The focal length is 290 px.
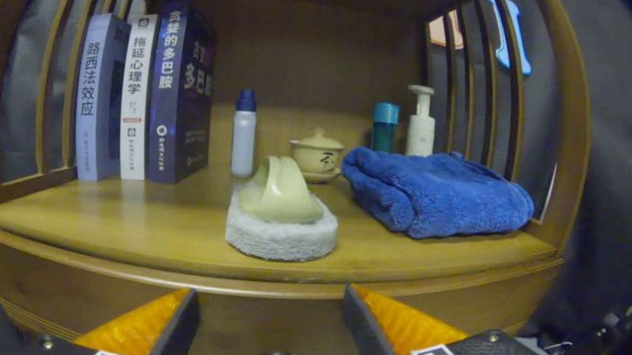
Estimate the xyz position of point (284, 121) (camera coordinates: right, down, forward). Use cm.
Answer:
(-5.2, -11.3, 48.9)

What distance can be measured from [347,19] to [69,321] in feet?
2.048

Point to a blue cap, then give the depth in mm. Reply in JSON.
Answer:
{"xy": [246, 101], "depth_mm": 385}

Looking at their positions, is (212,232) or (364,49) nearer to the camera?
(212,232)

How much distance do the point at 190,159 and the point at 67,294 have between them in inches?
11.07

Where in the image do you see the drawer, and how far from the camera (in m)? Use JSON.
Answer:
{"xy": [264, 330], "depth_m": 0.139}

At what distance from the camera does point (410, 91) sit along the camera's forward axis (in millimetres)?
512

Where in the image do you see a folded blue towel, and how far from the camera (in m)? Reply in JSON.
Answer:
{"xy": [435, 191], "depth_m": 0.221}

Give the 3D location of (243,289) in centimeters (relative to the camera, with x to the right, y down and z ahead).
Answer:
(-3.7, 6.9, 13.8)

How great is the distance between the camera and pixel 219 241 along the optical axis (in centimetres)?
18.0

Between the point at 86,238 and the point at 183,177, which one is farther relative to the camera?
the point at 183,177

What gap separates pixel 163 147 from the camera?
0.308m

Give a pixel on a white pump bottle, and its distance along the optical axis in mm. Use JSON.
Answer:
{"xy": [421, 121], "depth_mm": 439}

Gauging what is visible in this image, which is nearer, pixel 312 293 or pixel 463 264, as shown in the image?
pixel 312 293

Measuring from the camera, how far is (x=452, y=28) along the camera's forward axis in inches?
15.42

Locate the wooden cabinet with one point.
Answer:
[569,121]

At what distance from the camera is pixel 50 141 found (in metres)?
0.217

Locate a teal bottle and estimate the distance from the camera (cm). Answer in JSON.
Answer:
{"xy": [385, 125], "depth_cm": 43.3}

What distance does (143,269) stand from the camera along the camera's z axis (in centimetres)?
13.5

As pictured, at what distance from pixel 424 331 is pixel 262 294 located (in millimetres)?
86

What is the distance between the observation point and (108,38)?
0.806ft

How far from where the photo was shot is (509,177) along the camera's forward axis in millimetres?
293

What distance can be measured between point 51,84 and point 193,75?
7.58 inches
